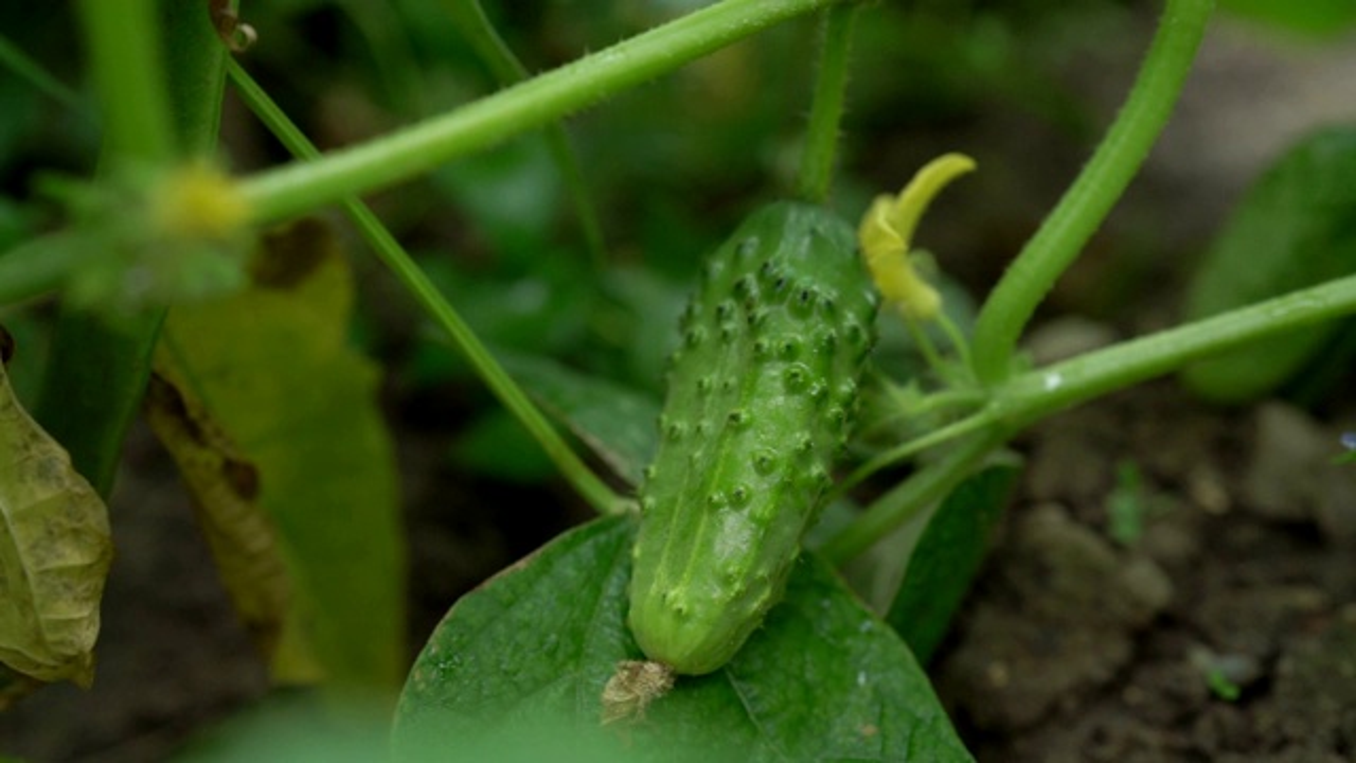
- Estimate the camera's range to the spot at (725, 617). I need it in cm.
- about 36.8 centimeters
- How far does the cucumber located at (748, 431) lie from the point of view of this shot, in cm?
- about 37.8 centimeters
- Range to the fuzzy stem located at (435, 308), in cm?
- about 40.2 centimeters
- Of the two, the spot at (528, 172) and the spot at (229, 344), which is closest to the camera?
- the spot at (229, 344)
- How far back from the lens is the spot at (380, 649), in cm?
- about 49.0 centimeters
- How far are the spot at (380, 649) and the cucumber located at (748, 431) from each other, in cm?
- about 14.7 centimeters
